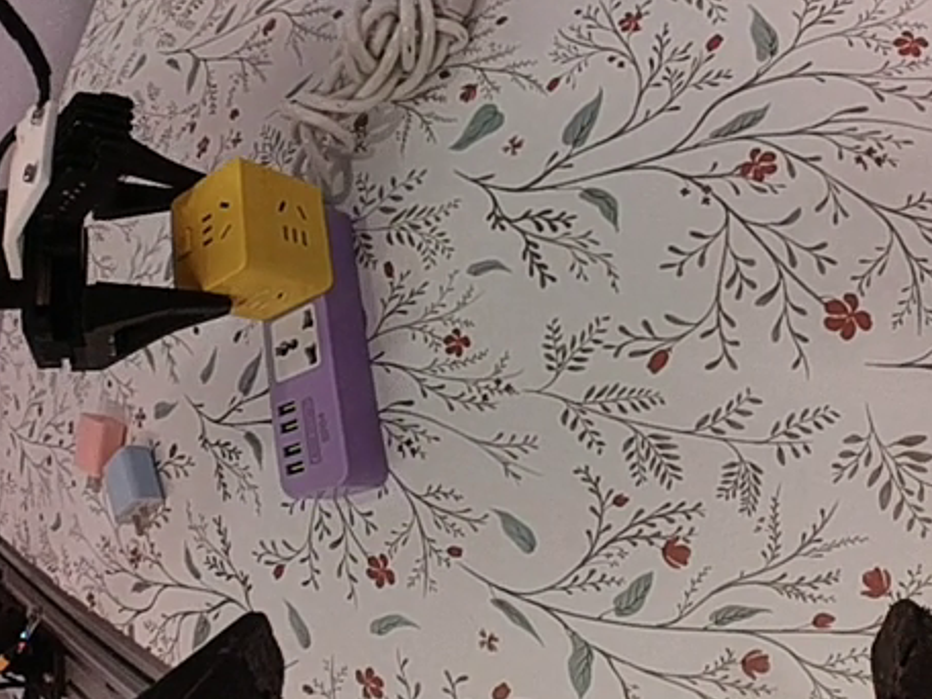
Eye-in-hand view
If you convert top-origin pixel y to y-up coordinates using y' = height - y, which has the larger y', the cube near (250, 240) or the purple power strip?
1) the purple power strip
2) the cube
2) the cube

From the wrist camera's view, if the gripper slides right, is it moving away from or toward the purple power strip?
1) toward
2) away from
2) away from

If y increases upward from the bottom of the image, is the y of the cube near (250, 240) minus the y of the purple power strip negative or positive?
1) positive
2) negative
1) positive

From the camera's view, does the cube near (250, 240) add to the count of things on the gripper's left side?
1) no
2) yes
2) yes

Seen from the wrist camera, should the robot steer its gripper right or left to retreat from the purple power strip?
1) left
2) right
2) right

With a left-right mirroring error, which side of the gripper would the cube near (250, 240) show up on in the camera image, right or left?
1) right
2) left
1) right

